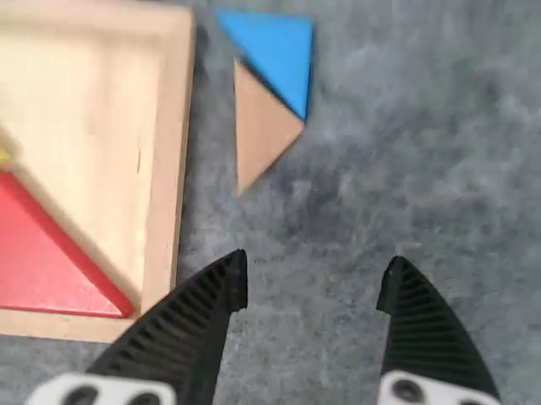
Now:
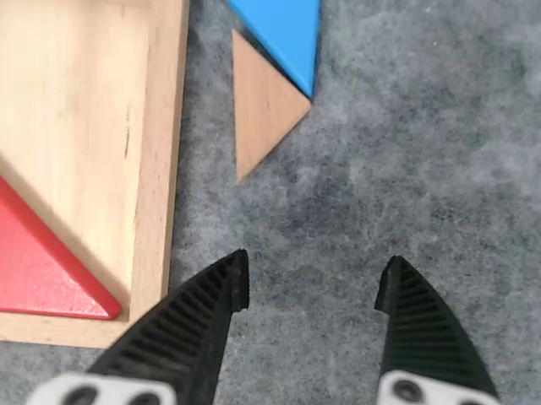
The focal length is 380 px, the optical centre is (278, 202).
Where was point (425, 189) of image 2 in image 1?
[408, 200]
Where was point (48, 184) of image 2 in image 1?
[69, 196]
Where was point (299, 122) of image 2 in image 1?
[294, 141]
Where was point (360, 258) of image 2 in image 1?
[350, 262]
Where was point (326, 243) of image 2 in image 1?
[319, 249]
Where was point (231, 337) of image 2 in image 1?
[231, 334]
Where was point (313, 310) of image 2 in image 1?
[306, 309]
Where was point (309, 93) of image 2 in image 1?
[303, 115]
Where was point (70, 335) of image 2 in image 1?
[88, 332]
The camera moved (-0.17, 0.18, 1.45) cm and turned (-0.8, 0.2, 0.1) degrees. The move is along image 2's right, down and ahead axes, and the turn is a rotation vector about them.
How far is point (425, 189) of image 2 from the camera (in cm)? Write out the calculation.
In image 1: (408, 200)
Lens distortion: small
Without the rotation = (408, 200) rotated by (0.8, -0.2, -0.1) degrees = (407, 194)
Shift in x = 407 - 425 = -18 px
Pixels from centre = 407 - 278 = 129 px
Depth = (focal length * move right - pixels from centre * move ahead) / shift = (380 * (-0.17) - 129 * 1.45) / (-18) = (-64.6 - 187.05) / (-18) = -251.65 / (-18) = 14.0 cm
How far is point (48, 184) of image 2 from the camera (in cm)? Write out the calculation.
In image 1: (69, 196)
Lens distortion: small
Without the rotation = (69, 196) rotated by (0.8, -0.2, -0.1) degrees = (67, 191)
Shift in x = 67 - 48 = 19 px
Pixels from centre = 67 - 278 = -211 px
Depth = (focal length * move right - pixels from centre * move ahead) / shift = (380 * (-0.17) - (-211) * 1.45) / 19 = (-64.6 - (-305.95)) / 19 = 241.35 / 19 = 12.7 cm
